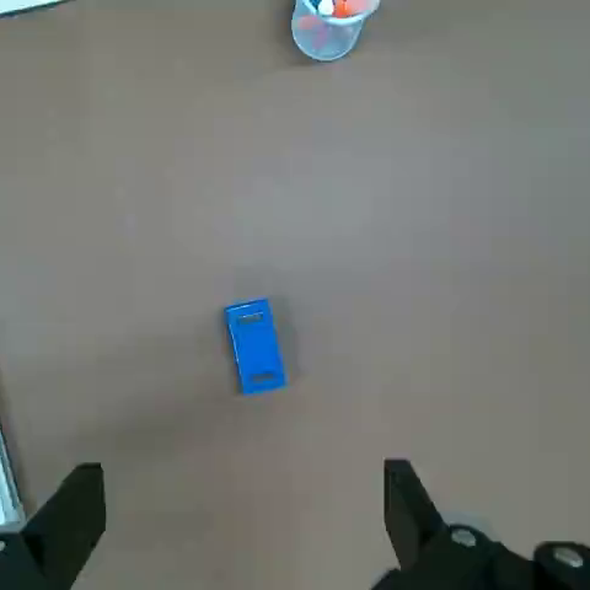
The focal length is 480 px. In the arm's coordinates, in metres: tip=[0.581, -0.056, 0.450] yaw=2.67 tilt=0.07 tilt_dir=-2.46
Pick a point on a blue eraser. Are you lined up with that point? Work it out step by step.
Blue eraser: pixel (250, 320)
Spot straight below the gripper: (259, 325)
Error right in the image ≈ -0.010 m
Error up in the image ≈ 0.006 m
Image right, in the arm's axes = (cos(yaw), sin(yaw)) = (cos(2.67), sin(2.67)) = (-0.891, 0.454)
Image up, in the arm's axes = (-sin(yaw), cos(yaw)) = (-0.454, -0.891)
Move = error right × image right + error up × image up = -0.010 × (-0.891, 0.454) + 0.006 × (-0.454, -0.891) = (0.006, -0.010) m
Goal = tip + move = (0.581, -0.056) + (0.006, -0.010) = (0.587, -0.066) m
Distance to move = √(0.006² + (-0.010)²) = 0.012 m
Lined up (within 0.02 m)? 0.012 < 0.02, so yes
